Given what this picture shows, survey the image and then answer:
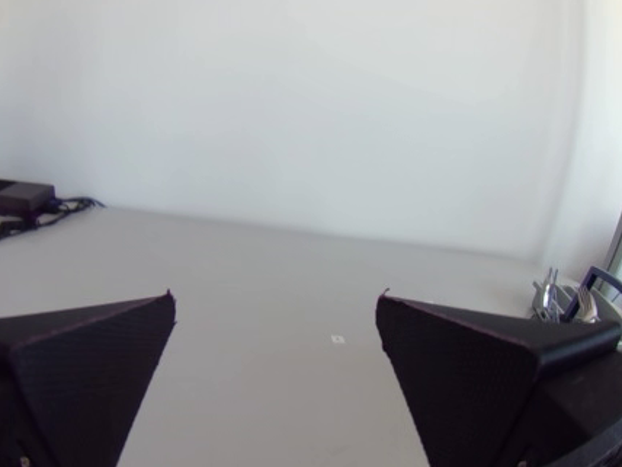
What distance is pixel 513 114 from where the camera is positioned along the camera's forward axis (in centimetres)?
75.8

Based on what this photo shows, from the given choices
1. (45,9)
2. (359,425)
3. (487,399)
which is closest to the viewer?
(487,399)

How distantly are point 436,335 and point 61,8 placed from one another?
0.974 metres

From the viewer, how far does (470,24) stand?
25.60 inches

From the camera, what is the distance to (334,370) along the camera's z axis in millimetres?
409

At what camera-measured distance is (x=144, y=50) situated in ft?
1.962

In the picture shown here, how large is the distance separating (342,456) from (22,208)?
31.49 inches

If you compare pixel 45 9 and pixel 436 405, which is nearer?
pixel 436 405

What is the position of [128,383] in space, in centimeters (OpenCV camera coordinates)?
(-4.5, 3.9, 6.9)

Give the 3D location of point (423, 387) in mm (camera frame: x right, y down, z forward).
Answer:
(31, 41, 79)

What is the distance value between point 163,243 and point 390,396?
0.511m

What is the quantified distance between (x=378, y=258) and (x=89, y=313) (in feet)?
2.383

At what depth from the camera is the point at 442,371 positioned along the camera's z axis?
0.236ft

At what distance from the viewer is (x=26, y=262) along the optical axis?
17.18 inches

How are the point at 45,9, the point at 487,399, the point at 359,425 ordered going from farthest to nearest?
the point at 45,9 → the point at 359,425 → the point at 487,399

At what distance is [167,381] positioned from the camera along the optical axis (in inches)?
12.98

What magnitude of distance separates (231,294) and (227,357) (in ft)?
0.476

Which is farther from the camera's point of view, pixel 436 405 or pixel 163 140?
pixel 163 140

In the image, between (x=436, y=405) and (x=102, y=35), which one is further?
(x=102, y=35)

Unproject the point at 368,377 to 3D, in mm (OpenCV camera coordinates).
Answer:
(80, 191, 405)

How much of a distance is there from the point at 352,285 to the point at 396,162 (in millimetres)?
341

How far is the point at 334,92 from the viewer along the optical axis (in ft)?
2.287

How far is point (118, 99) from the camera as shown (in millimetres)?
635
